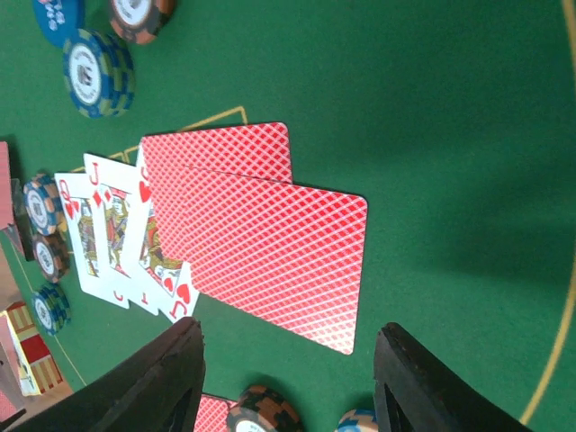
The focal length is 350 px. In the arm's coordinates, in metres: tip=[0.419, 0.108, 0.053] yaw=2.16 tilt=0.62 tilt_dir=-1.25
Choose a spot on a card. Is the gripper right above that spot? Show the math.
Card: pixel (75, 188)
Where the gripper would land: (353, 285)
Offset right in the image ≈ -0.197 m
Offset up in the image ≈ 0.010 m
Image right, in the arm's axes = (cos(yaw), sin(yaw)) = (cos(2.16), sin(2.16)) = (-0.556, 0.831)
Image up, in the arm's axes = (-sin(yaw), cos(yaw)) = (-0.831, -0.556)
Move = offset right · image right + offset up · image up = -0.197 · (-0.556, 0.831) + 0.010 · (-0.831, -0.556) = (0.101, -0.169) m
Target = tip + move = (0.419, 0.108) + (0.101, -0.169) = (0.520, -0.061) m
Length of the move = √(0.101² + (-0.169)²) = 0.197 m
Lined up (within 0.02 m)? 0.197 ≥ 0.02, so no
